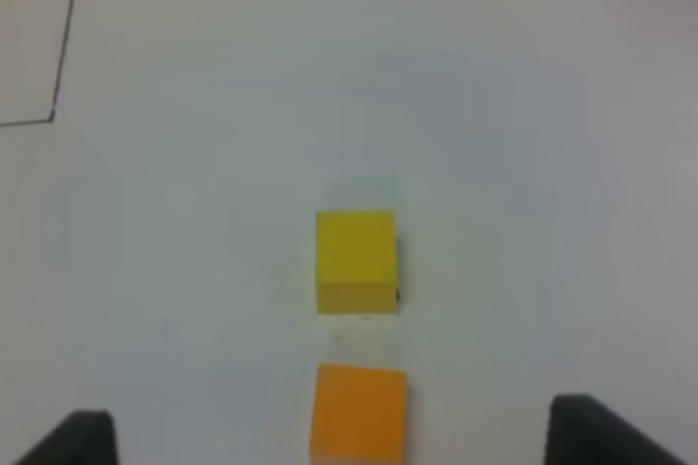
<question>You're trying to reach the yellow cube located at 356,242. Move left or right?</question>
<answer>right</answer>
